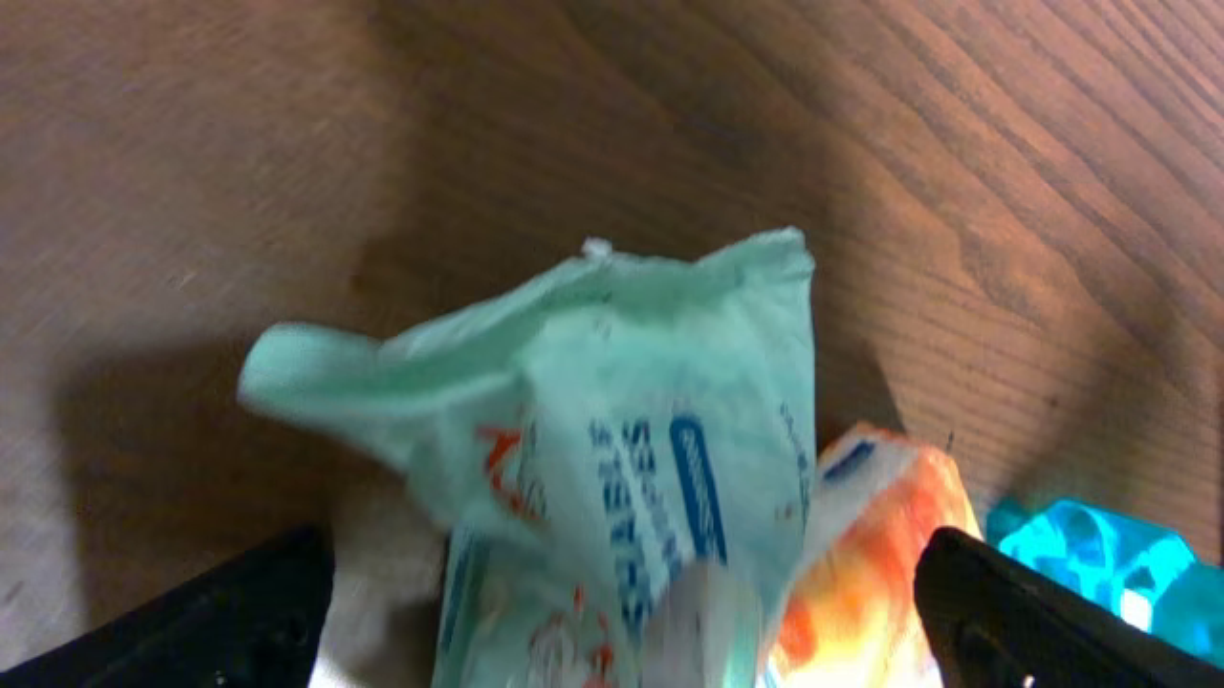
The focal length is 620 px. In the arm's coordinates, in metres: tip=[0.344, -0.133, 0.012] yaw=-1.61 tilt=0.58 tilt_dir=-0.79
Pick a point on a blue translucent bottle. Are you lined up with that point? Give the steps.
Blue translucent bottle: at (1115, 557)
Where the gripper would land: (609, 564)
Error right in the picture ≈ 0.129 m
Error up in the picture ≈ -0.017 m
Picture right, in the arm's axes = (cos(yaw), sin(yaw)) = (cos(-1.61), sin(-1.61)) = (-0.039, -0.999)
Picture up, in the arm's axes = (-sin(yaw), cos(yaw)) = (0.999, -0.039)
Move = error right · picture right + error up · picture up = 0.129 · (-0.039, -0.999) + (-0.017) · (0.999, -0.039) = (-0.022, -0.128) m
New position = tip + move = (0.344, -0.133) + (-0.022, -0.128) = (0.322, -0.261) m
Length of the move = √((-0.022)² + (-0.128)²) = 0.130 m
Lined up (within 0.02 m)? 0.130 ≥ 0.02, so no
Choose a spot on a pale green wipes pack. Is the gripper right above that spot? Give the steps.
Pale green wipes pack: at (588, 411)
Where the gripper would land: (609, 564)
Error right in the picture ≈ -0.010 m
Error up in the picture ≈ 0.027 m
Picture right, in the arm's axes = (cos(yaw), sin(yaw)) = (cos(-1.61), sin(-1.61)) = (-0.039, -0.999)
Picture up, in the arm's axes = (-sin(yaw), cos(yaw)) = (0.999, -0.039)
Move = error right · picture right + error up · picture up = -0.010 · (-0.039, -0.999) + 0.027 · (0.999, -0.039) = (0.027, 0.009) m
New position = tip + move = (0.344, -0.133) + (0.027, 0.009) = (0.371, -0.124) m
Length of the move = √(0.027² + 0.009²) = 0.028 m
Lined up (within 0.02 m)? 0.028 ≥ 0.02, so no
